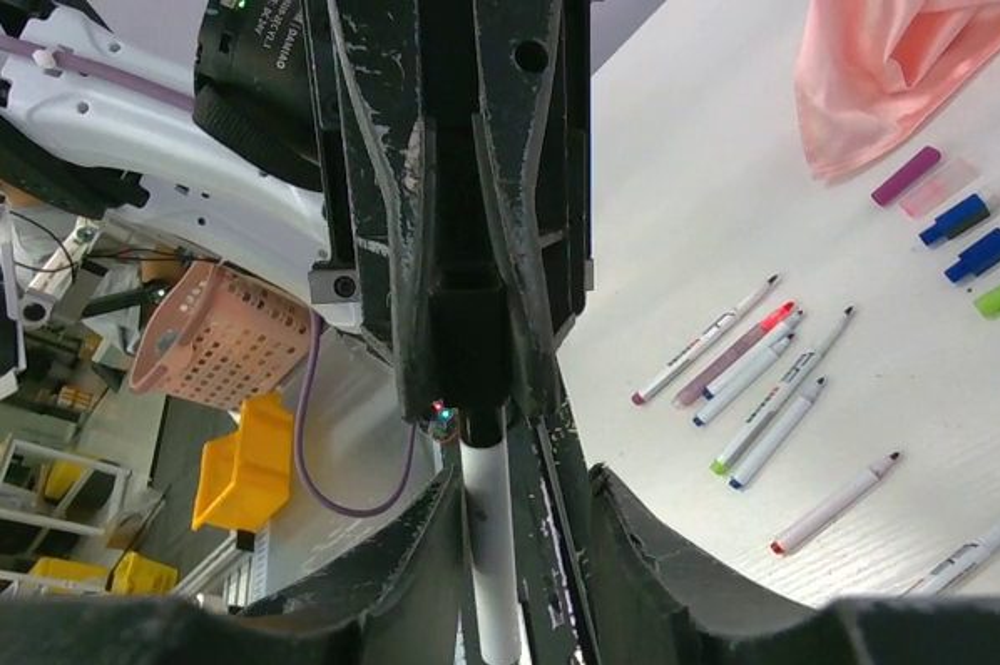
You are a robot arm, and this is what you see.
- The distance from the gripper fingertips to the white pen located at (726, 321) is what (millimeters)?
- 350 mm in a straight line.
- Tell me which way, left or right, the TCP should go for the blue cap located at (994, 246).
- From what I can see, right.
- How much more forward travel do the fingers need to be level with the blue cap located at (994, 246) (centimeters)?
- 20.6 cm from the fingertips.
